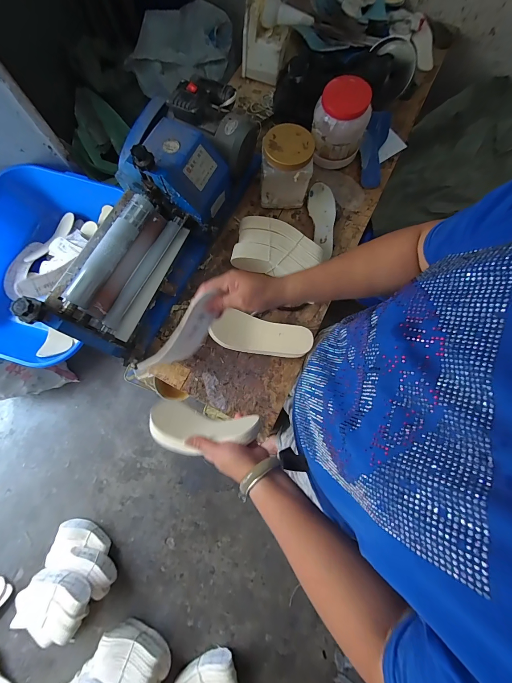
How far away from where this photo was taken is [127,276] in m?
0.63

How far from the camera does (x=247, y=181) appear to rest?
2.574 feet

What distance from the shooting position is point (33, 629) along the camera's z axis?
1.15 metres

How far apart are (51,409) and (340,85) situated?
5.409 ft

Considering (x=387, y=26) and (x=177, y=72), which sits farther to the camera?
(x=177, y=72)

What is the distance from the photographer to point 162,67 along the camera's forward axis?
1.10 metres

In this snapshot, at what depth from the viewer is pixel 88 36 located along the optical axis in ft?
3.71

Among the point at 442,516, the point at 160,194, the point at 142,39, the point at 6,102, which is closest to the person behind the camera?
the point at 442,516

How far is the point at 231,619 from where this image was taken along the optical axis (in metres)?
1.30

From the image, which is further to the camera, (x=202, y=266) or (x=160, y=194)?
(x=202, y=266)

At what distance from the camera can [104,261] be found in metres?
0.56

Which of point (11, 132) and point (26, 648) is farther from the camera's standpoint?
point (26, 648)

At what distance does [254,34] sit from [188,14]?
0.65m

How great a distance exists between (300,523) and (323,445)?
139mm

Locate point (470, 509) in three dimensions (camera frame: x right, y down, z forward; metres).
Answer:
(0.117, 0.089, 0.177)

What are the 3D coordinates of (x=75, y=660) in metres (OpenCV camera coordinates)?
(-0.694, 1.192, 1.251)

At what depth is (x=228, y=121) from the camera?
2.054 ft

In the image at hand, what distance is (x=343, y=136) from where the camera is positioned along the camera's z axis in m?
0.70

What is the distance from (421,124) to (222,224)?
0.83m

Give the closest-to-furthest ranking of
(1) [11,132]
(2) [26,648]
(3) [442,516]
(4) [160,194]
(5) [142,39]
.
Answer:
(3) [442,516], (4) [160,194], (1) [11,132], (5) [142,39], (2) [26,648]

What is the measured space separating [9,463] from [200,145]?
5.179 feet

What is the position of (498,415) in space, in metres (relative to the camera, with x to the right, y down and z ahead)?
(0.140, 0.040, 0.181)

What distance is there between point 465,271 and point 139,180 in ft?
2.07
